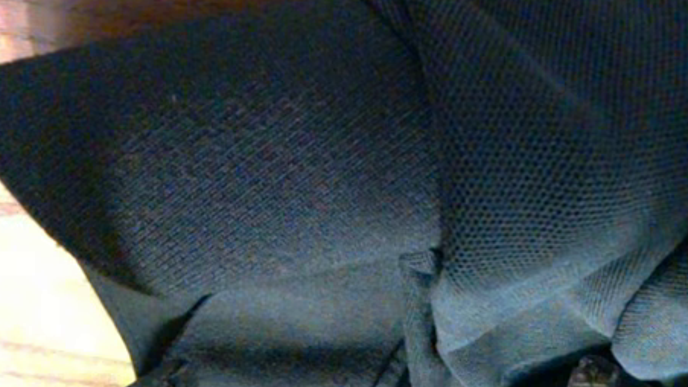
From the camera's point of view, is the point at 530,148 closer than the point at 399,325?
Yes

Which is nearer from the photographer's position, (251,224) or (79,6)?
(251,224)

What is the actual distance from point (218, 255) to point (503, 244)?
4.0 centimetres

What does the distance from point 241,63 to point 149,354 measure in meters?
0.122

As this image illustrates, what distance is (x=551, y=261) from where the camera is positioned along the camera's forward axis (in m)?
0.071

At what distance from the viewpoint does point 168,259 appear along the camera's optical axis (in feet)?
0.233

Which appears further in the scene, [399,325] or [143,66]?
[399,325]

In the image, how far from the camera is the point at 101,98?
0.228 ft

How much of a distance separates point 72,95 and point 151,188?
17 mm

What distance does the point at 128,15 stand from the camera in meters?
0.101

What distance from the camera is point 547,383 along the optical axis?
14.5 cm

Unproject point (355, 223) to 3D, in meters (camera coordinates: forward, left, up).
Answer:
(0.069, -0.002, -0.004)

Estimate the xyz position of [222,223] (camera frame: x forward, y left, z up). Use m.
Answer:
(0.069, 0.016, -0.004)

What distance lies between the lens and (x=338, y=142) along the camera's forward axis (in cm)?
6.6

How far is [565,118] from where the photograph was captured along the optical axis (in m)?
0.063

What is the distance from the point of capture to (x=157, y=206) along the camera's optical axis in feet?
0.224

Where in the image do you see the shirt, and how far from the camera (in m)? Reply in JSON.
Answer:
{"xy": [350, 163], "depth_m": 0.066}

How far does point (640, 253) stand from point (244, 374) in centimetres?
12.7
